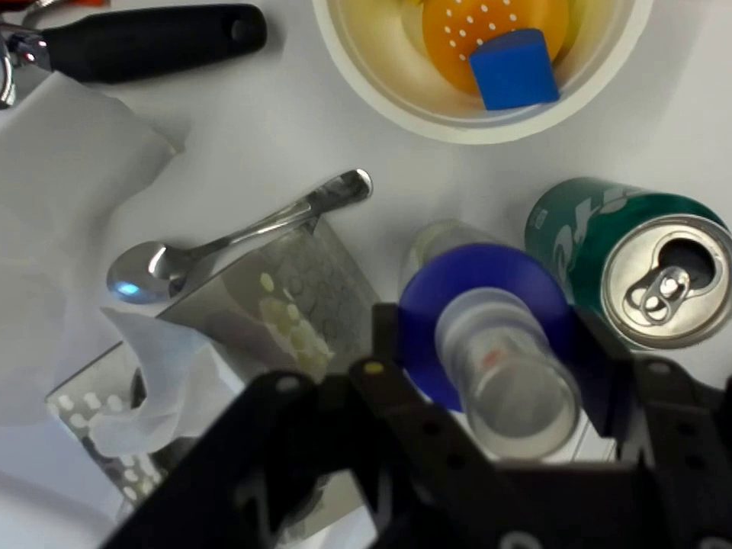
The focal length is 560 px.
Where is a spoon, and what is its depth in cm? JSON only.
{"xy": [151, 268], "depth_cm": 34.6}
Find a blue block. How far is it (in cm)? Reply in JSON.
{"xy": [511, 59], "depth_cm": 25.5}
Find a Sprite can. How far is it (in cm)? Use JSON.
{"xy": [636, 248], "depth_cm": 21.2}
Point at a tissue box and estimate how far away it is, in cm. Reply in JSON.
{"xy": [280, 307], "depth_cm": 21.5}
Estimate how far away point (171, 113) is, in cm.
32.8
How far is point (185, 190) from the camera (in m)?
0.338
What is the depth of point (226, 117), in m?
0.327
